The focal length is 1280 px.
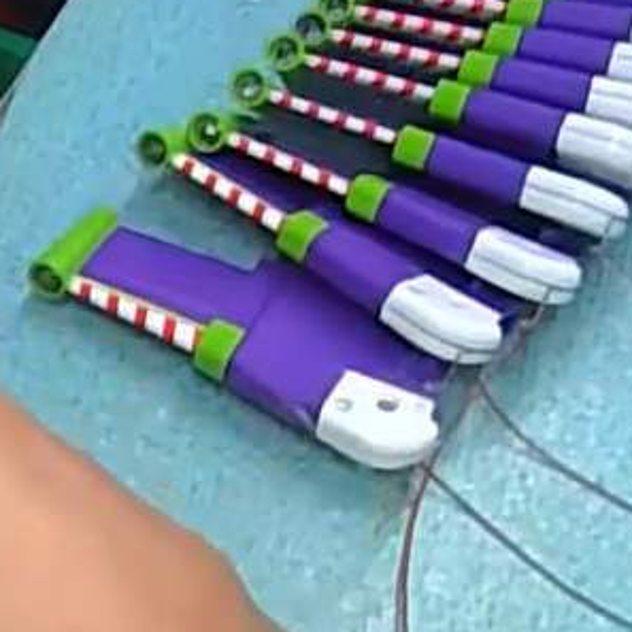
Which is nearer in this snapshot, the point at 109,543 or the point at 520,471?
the point at 109,543

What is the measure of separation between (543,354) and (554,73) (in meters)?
0.083

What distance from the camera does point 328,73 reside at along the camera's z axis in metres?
0.391

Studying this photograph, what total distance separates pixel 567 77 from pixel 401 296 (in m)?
0.093

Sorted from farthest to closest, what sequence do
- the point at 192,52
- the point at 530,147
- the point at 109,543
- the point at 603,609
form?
the point at 192,52
the point at 530,147
the point at 603,609
the point at 109,543

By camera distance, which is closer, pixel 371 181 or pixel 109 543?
pixel 109 543

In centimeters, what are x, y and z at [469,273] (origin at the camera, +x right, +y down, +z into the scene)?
(4.1, -1.2, 35.0)

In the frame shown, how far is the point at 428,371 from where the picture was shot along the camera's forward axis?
341mm

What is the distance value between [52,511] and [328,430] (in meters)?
0.118

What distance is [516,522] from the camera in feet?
1.117

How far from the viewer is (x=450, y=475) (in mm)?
346

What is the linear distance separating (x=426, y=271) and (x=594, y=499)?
74mm

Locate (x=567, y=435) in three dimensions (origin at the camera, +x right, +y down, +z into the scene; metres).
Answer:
(0.068, 0.032, 0.357)

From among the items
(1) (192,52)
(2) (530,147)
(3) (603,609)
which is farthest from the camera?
(1) (192,52)

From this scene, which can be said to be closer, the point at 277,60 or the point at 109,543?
the point at 109,543

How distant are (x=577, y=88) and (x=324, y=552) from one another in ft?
0.504

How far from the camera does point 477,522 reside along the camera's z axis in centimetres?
34.0

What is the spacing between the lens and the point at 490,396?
356 mm

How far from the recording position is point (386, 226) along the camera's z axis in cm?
36.0

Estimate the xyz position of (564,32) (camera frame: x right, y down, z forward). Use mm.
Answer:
(76, -87, 391)

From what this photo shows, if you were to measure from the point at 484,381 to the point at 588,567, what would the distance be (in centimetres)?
5.5

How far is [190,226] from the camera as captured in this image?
39.0 centimetres

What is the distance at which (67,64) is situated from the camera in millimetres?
435
